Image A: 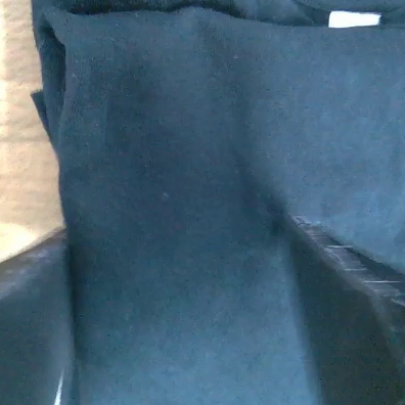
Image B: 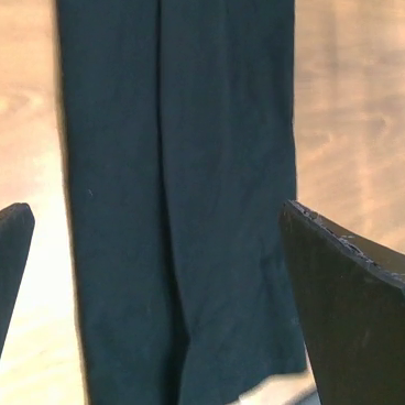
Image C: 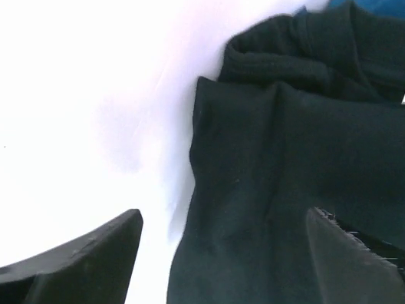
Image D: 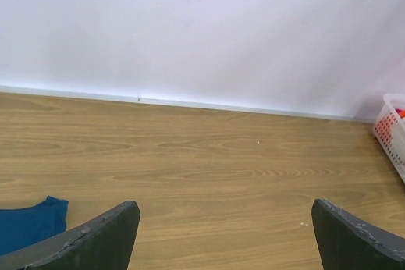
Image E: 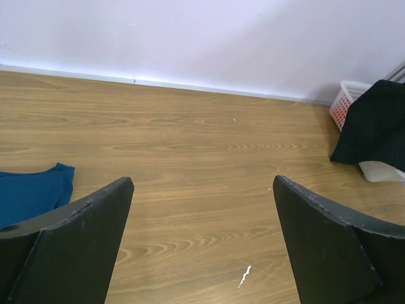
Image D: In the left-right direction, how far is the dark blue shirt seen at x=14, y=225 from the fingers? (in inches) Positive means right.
-11.3

